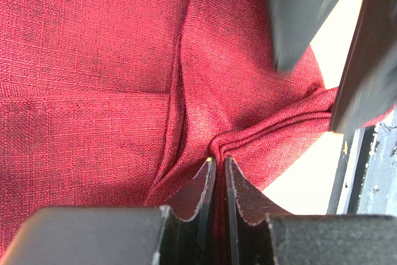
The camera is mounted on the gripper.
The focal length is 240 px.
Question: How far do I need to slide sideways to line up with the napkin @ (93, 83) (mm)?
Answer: Probably 67 millimetres left.

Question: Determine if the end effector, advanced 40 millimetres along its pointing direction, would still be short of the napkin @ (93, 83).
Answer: no

